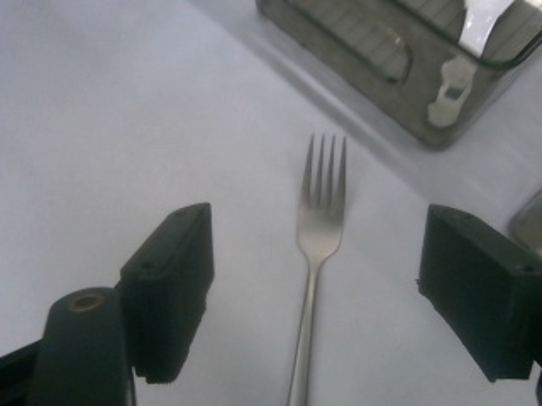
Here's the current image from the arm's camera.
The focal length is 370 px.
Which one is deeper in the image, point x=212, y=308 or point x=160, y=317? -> point x=212, y=308
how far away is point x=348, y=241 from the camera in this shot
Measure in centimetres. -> approximately 19.1 centimeters
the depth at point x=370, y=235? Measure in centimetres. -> approximately 19.0 centimeters
